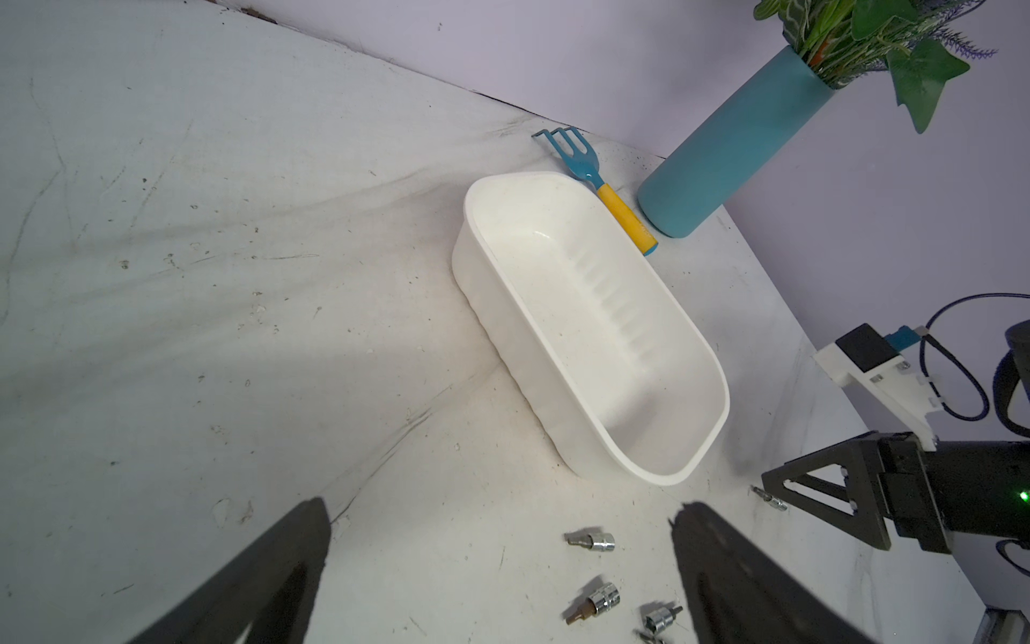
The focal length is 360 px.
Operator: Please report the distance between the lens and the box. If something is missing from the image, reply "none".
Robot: 0.267 m
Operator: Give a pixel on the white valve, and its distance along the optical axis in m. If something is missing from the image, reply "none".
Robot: none
